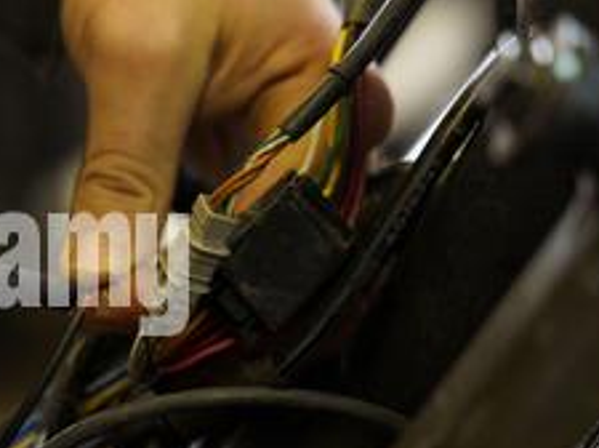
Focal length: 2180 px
**Report the depth value at the connector terminal at pixel (x=280, y=257). Reply in plain English.**
The distance between the camera and the connector terminal at pixel (x=280, y=257) comes out to 21.0 inches.

**So how far is point (x=278, y=1) from the connector terminal at pixel (x=280, y=257)? Reply in plain English.**
Straight-line distance, point (x=278, y=1) to the connector terminal at pixel (x=280, y=257): 6.9 inches.

**Which of these two is further from the camera: point (x=89, y=41), point (x=403, y=230)? Reply in plain English.**
In terms of distance to the camera, between point (x=89, y=41) and point (x=403, y=230) the larger belongs to point (x=89, y=41).

**What's the z-distance of point (x=182, y=308) from the camera? Reply in plain English.**
Looking through the camera, point (x=182, y=308) is about 21.4 inches away.

**Estimate the real-world distance between point (x=89, y=41) and point (x=182, y=308). Reply in plain English.**
As the crow flies, point (x=89, y=41) to point (x=182, y=308) is 6.7 inches.

**Point (x=278, y=1) is how far from the camera? Reply in plain English.**
Point (x=278, y=1) is at a depth of 27.0 inches.

